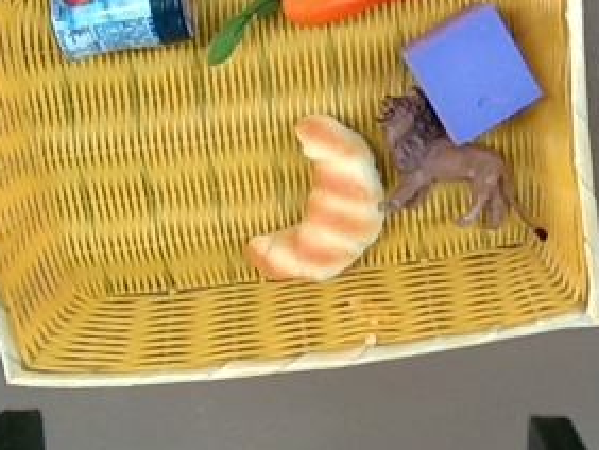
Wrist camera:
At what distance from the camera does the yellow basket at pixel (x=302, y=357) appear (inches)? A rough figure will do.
21 inches
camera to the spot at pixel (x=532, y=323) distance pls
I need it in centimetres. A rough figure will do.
52 centimetres
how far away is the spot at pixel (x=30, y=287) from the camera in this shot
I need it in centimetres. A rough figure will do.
57 centimetres
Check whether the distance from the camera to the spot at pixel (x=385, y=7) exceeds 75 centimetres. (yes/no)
no
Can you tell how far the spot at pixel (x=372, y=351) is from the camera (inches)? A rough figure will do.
21 inches
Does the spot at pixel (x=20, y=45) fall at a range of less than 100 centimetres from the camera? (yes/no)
yes
